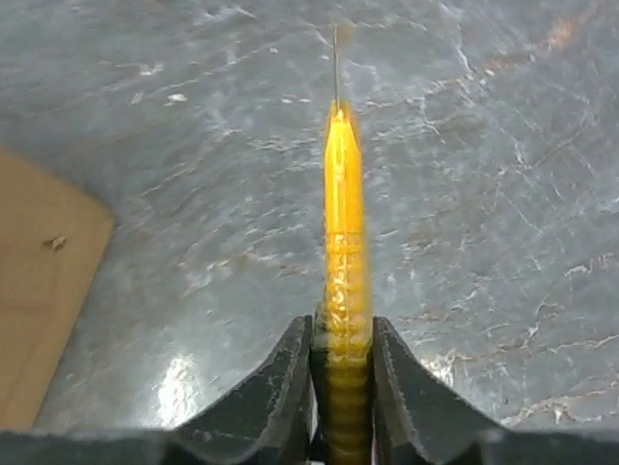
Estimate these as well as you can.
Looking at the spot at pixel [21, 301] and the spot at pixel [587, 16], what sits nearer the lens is the spot at pixel [21, 301].
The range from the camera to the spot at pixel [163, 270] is 12.3 inches.
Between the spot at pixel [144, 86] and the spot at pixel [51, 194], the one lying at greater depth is the spot at pixel [144, 86].
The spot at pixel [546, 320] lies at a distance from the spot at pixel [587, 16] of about 7.3 inches.
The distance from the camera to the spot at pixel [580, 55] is 12.6 inches.
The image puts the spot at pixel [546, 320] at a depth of 11.5 inches.
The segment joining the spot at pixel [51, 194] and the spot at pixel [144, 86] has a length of 4.1 inches.
